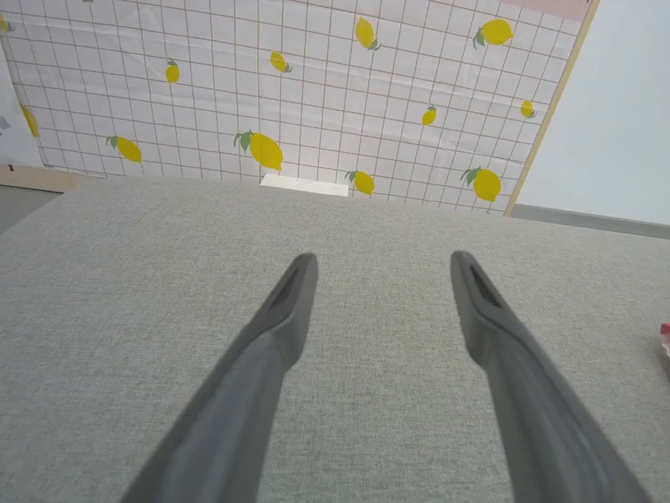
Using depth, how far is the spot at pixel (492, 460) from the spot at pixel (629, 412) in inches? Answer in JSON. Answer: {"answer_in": 4.0}
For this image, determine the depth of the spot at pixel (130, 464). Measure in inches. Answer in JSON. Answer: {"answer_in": 6.1}
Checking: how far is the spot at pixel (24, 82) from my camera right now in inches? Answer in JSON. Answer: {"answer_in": 29.5}
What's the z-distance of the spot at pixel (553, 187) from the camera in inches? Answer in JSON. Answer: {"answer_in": 38.6}
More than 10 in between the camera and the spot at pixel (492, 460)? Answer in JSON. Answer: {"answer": false}
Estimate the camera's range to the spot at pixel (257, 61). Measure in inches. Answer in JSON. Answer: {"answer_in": 27.6}
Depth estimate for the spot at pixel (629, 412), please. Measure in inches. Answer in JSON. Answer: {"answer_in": 7.4}
